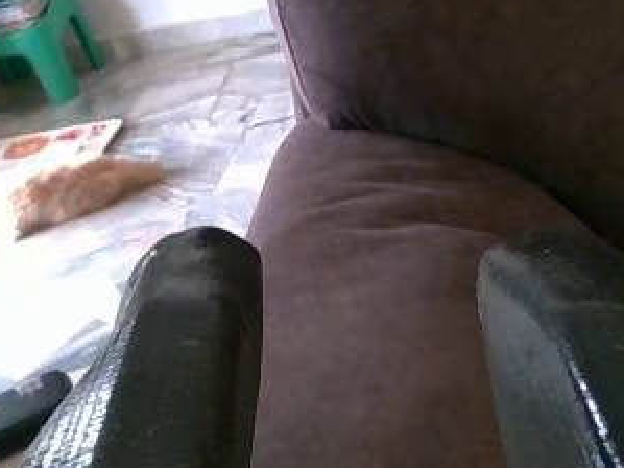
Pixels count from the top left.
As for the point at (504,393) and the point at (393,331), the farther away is the point at (393,331).
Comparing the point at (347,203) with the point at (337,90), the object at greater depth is the point at (337,90).
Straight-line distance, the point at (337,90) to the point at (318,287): 239 mm.
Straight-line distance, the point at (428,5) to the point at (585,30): 119 mm.
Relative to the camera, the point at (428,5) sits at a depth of 640 mm.
